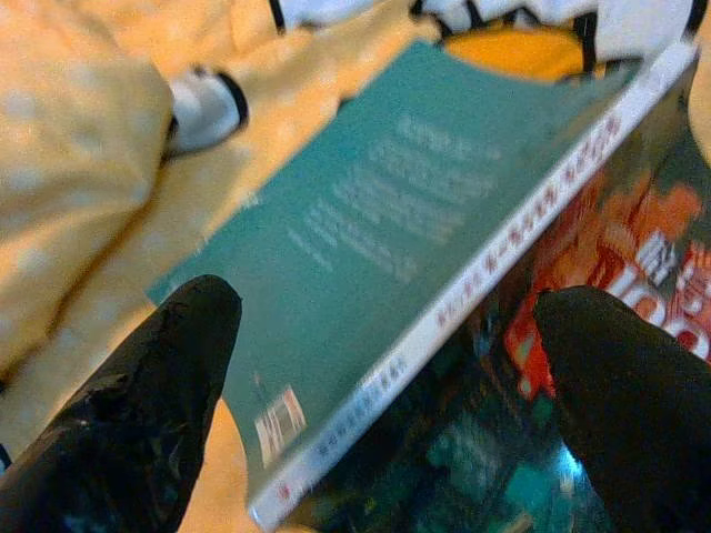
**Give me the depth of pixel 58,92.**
~179 millimetres.

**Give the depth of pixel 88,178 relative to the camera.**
~187 millimetres.

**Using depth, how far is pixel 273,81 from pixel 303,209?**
~84 millimetres.

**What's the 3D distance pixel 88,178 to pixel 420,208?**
~141 millimetres.

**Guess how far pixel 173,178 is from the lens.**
~235 millimetres.

